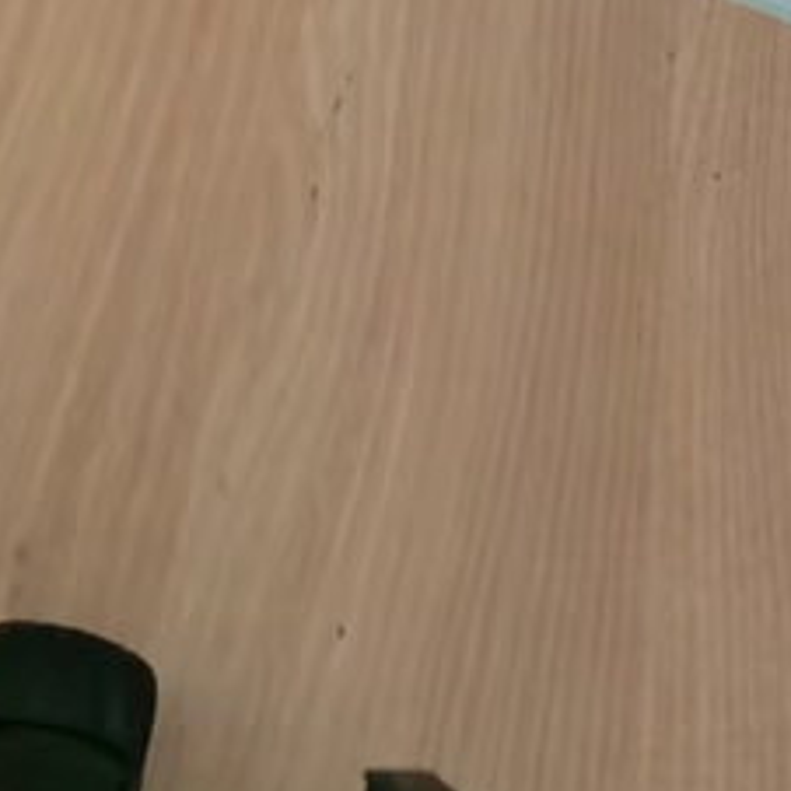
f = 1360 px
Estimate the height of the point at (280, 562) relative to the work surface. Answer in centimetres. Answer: 0.0 cm
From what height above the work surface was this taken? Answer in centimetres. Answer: 20.0 cm
